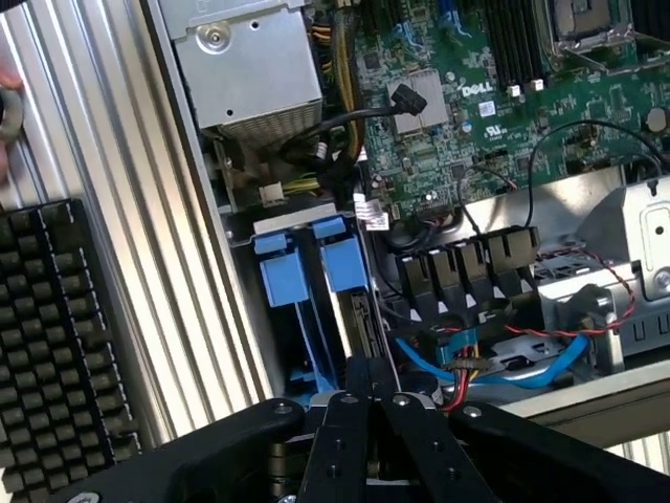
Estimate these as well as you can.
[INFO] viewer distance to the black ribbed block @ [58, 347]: 0.35 meters.
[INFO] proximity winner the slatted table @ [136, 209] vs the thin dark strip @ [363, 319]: The thin dark strip.
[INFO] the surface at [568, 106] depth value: 0.36 meters.
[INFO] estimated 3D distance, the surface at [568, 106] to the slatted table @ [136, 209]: 0.39 meters.
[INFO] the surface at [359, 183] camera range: 0.30 meters.
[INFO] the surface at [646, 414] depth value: 0.23 meters.
